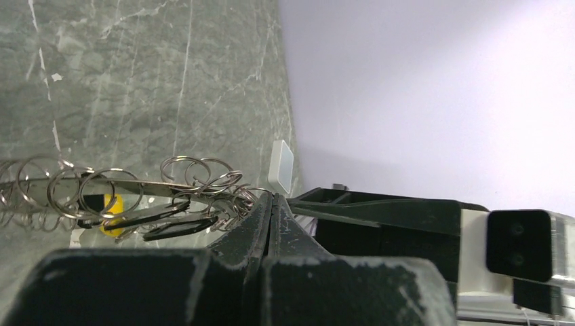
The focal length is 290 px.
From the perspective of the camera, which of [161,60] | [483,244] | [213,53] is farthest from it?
[213,53]

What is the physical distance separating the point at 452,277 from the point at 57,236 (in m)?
0.291

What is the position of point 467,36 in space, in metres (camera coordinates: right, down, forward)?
(0.420, -0.298, 0.672)

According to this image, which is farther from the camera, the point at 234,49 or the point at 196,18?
the point at 234,49

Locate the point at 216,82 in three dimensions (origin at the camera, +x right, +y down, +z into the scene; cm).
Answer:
(-11.1, -13.0, 46.2)

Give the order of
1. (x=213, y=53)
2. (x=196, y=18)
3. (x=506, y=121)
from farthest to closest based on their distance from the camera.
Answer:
(x=506, y=121)
(x=213, y=53)
(x=196, y=18)

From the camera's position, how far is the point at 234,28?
534 mm

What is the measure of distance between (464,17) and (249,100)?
542mm

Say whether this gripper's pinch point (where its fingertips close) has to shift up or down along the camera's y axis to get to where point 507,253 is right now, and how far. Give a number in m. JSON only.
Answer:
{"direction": "down", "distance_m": 0.039}

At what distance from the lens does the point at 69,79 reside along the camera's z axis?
0.250 metres

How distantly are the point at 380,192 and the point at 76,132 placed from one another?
0.693 metres

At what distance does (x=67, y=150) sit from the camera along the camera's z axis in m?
0.242

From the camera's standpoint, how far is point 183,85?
1.272 feet

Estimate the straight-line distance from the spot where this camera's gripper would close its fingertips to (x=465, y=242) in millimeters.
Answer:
142

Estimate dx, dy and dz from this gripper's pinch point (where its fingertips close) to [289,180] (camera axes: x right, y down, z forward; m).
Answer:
(0.013, 0.017, 0.503)

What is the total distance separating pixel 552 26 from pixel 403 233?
2.389 ft

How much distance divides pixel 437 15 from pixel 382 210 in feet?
2.299

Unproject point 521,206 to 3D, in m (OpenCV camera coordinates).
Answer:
(0.544, 0.096, 0.672)

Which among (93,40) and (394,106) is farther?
(394,106)

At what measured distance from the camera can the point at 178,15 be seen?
1.289ft

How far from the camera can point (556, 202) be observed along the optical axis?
648 millimetres

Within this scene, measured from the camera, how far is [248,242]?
85mm

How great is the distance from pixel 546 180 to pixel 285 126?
0.606m

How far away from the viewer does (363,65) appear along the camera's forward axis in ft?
2.499

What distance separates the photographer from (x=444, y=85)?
2.298 ft

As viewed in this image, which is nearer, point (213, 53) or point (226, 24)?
point (213, 53)

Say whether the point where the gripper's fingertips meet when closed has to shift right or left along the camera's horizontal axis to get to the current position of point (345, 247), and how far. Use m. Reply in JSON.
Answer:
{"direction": "right", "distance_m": 0.048}
